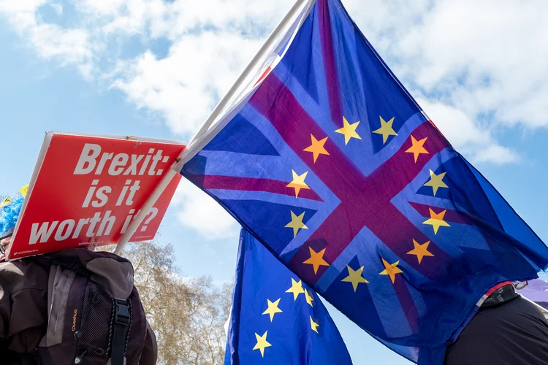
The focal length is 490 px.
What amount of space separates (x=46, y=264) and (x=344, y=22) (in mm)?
2493

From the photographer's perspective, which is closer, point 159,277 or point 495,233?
point 495,233

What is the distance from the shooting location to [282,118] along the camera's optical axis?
3230 mm

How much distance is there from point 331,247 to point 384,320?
63 centimetres

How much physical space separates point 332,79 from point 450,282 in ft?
5.35

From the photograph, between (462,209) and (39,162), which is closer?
(39,162)

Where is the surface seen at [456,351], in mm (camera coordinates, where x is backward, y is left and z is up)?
(-3201, -1182, -1097)

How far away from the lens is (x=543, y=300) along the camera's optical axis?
6.68 meters

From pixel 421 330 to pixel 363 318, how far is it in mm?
412

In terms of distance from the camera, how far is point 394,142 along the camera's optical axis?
3502 mm

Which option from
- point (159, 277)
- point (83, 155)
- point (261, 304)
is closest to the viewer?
point (83, 155)

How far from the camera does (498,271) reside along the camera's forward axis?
3469mm

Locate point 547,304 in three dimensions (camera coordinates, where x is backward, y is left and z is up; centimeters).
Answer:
(-650, -360, -160)

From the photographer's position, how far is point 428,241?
137 inches

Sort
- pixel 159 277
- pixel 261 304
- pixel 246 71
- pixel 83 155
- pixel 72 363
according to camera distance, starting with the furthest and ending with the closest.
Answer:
pixel 159 277
pixel 261 304
pixel 246 71
pixel 83 155
pixel 72 363

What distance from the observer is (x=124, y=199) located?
283 centimetres

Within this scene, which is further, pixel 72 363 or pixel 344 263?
pixel 344 263

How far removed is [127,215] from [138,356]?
2.91 ft

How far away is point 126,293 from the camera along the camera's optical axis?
2340 millimetres

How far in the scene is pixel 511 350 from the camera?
117 inches

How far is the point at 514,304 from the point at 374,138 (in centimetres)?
143

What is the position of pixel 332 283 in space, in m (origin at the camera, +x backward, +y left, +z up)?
(-3.26, -0.39, -0.67)

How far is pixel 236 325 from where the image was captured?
4.30 m
